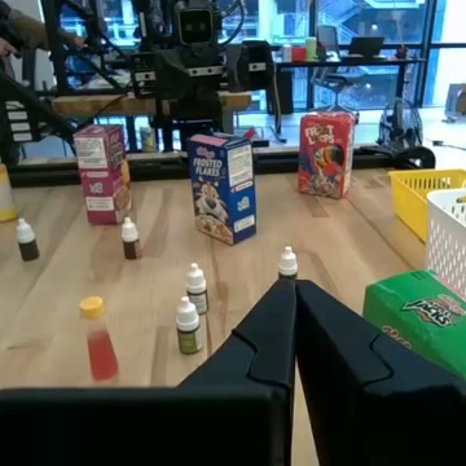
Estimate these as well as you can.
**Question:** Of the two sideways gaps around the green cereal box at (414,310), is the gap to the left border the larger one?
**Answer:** yes

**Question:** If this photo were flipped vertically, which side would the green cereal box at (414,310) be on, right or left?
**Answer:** right

